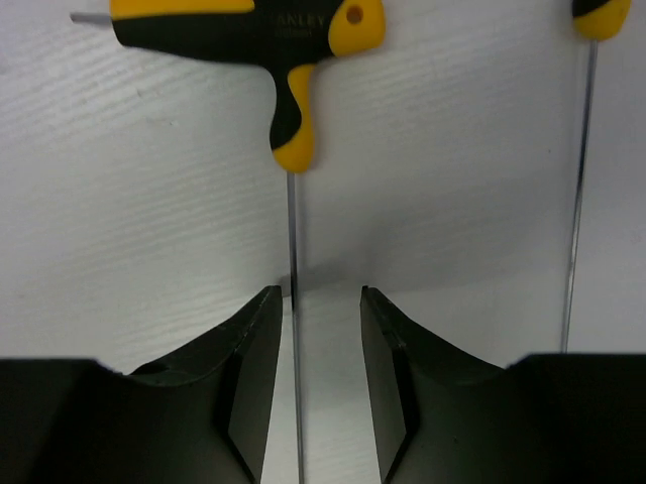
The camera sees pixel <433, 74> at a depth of five inches.
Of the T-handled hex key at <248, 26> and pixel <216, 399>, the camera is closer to pixel <216, 399>.
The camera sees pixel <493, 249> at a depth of six inches.
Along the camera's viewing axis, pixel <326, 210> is six inches out.
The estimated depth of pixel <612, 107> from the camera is five inches.
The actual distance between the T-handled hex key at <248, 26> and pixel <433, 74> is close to two inches.
